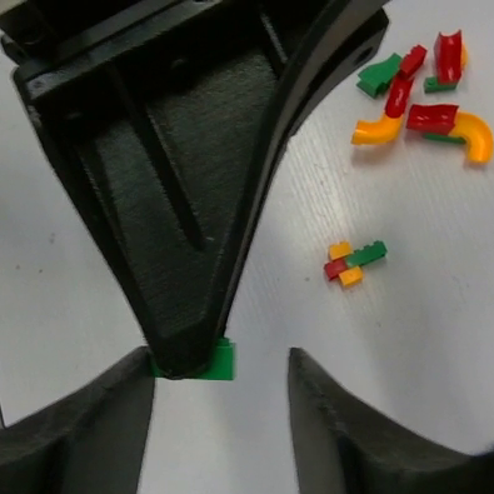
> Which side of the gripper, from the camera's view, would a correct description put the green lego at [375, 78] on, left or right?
right
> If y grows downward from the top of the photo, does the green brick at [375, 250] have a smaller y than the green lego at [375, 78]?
no
